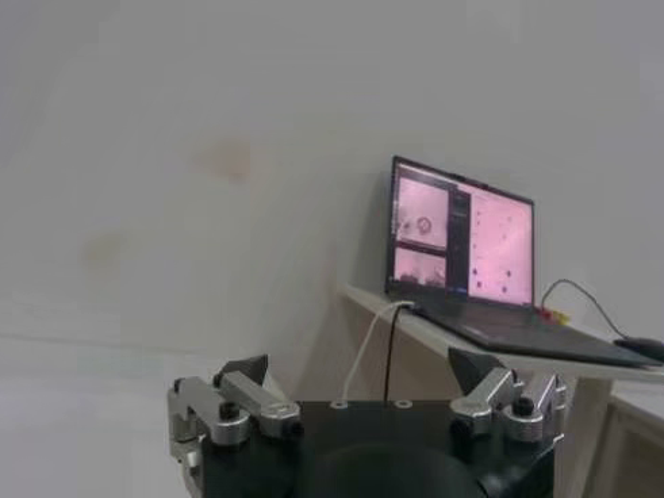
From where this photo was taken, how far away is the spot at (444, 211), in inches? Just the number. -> 33.2
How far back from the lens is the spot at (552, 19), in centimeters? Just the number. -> 96.2
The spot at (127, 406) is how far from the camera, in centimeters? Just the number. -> 49.6
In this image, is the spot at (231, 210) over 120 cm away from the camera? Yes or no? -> no
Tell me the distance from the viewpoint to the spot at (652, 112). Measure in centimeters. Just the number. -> 112.1
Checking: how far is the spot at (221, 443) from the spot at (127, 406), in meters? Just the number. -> 0.421
